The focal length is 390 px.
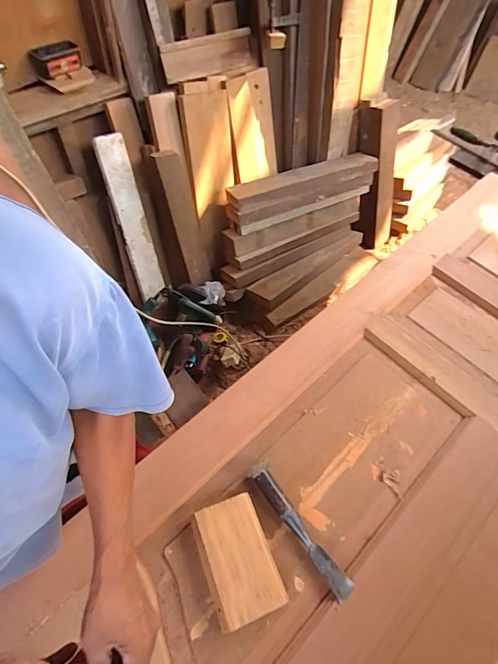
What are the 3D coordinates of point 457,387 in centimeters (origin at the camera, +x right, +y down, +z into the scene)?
(43.8, 11.6, 82.9)

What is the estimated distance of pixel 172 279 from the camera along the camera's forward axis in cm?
170.7

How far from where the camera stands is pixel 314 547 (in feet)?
2.113

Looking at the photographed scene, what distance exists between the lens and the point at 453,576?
25.43 inches

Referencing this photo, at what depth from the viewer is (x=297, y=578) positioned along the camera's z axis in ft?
2.081

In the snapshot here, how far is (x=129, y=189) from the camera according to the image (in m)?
1.469

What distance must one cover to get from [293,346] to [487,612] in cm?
54.3

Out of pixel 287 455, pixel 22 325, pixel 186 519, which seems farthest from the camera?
pixel 287 455

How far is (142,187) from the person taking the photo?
1.540 metres

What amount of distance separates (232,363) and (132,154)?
34.55 inches

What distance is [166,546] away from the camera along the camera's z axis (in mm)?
647

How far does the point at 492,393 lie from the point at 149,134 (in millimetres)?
1380

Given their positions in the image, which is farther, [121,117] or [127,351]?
[121,117]

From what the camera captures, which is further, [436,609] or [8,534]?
[436,609]

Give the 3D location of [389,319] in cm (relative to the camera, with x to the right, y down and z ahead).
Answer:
(33.0, -3.0, 92.7)

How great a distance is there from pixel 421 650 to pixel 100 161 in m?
1.567

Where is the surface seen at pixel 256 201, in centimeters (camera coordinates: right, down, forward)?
(3.0, -51.6, 156.0)

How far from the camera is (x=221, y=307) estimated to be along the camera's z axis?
64.24 inches

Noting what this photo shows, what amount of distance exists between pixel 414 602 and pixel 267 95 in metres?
1.660

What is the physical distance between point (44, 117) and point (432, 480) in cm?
149.4

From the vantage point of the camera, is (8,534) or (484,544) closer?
(8,534)

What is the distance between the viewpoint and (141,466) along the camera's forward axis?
699 mm

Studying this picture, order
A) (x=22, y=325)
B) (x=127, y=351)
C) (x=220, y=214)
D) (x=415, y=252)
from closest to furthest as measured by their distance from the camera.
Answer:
(x=22, y=325)
(x=127, y=351)
(x=415, y=252)
(x=220, y=214)
